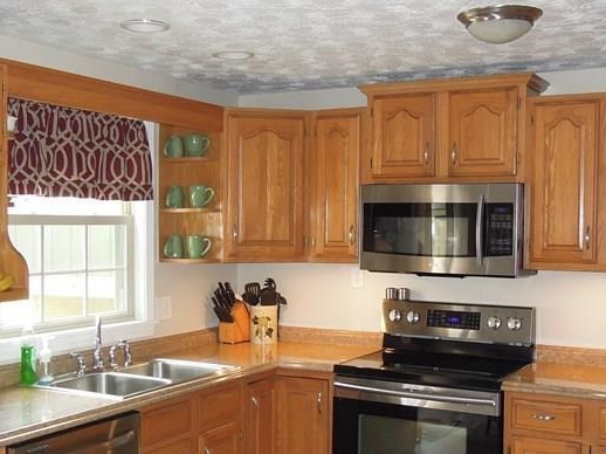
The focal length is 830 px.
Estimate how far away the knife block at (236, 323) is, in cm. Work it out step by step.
Edges: (237, 300), (237, 344)
True size ≈ 23.4 cm
Size in pixels = 344 - 300 = 44 px
Distance from the camera = focal length · true size / size in pixels = 830 · 23.4 / 44 = 441.4 cm
